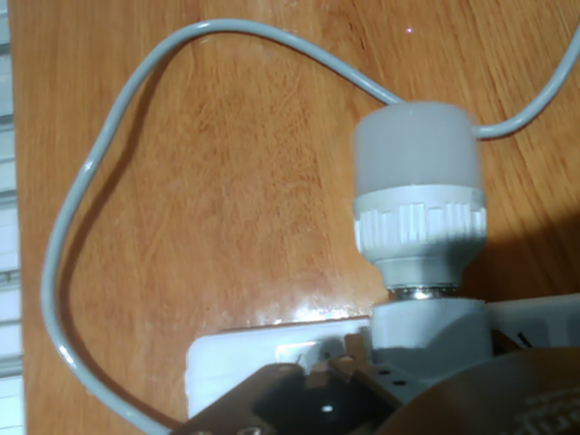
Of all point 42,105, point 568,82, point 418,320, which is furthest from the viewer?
point 42,105

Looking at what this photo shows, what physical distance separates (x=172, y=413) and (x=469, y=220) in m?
0.178

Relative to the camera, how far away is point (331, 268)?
0.278 meters

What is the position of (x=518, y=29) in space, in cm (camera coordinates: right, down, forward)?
(12.2, -10.1, 28.6)

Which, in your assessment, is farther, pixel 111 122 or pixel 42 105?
pixel 42 105

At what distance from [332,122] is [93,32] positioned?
0.149 m

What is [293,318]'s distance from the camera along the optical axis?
27.6 centimetres

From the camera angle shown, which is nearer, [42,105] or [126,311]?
[126,311]

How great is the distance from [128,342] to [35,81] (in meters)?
0.158

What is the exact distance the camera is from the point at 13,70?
0.327 m

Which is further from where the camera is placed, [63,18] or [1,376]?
[63,18]

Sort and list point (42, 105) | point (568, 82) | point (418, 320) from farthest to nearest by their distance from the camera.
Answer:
1. point (42, 105)
2. point (568, 82)
3. point (418, 320)

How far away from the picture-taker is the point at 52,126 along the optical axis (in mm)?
316

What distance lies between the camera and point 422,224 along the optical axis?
18.2 cm

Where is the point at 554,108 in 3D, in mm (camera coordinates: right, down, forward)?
(137, -57, 275)

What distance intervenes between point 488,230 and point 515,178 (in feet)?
0.098

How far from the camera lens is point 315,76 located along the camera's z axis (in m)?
0.298

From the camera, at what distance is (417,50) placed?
29.3 cm

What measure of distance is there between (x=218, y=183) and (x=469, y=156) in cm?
14.5

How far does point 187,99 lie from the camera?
12.09 inches

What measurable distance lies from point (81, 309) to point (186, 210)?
74 mm

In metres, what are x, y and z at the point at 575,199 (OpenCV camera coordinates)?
(0.143, -0.009, 0.266)

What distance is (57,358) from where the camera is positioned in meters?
0.290
